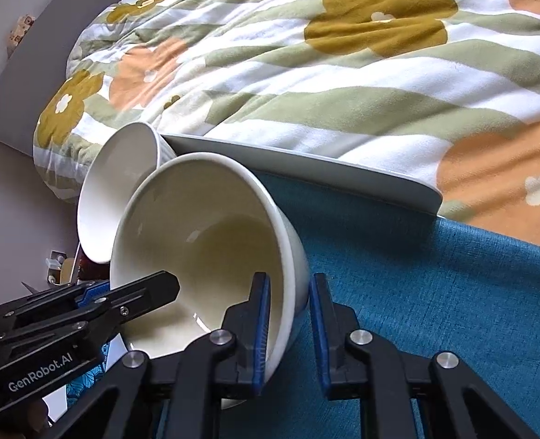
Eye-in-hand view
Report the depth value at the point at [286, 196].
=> 7 inches
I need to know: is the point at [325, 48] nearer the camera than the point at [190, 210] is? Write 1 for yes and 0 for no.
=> 0
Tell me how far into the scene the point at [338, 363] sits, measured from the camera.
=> 3 inches
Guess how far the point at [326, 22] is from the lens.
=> 17 inches
